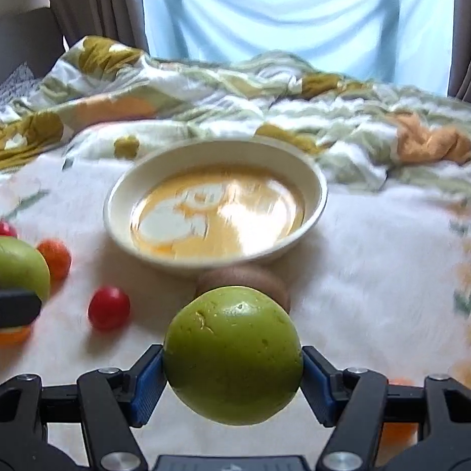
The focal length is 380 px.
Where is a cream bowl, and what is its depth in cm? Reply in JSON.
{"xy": [276, 156], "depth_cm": 36.5}
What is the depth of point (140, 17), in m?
1.277
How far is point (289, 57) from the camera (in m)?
1.159
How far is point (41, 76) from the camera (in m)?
1.334
